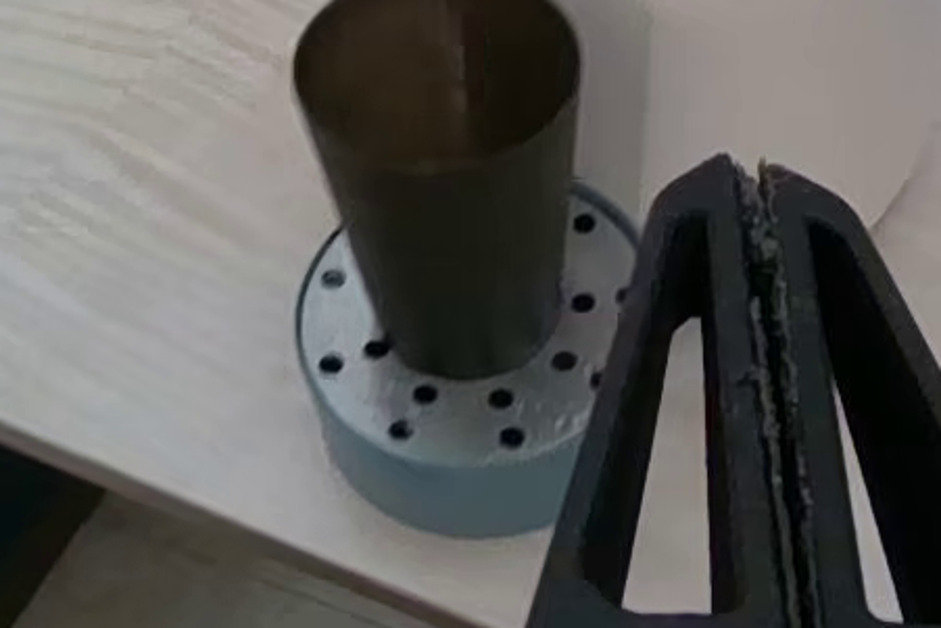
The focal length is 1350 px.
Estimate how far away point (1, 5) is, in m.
0.600
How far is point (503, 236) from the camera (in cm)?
37.2
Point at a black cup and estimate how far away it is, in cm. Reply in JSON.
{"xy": [437, 67], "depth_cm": 39.5}
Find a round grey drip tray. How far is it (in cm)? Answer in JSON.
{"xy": [455, 447], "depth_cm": 41.7}
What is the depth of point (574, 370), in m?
0.433
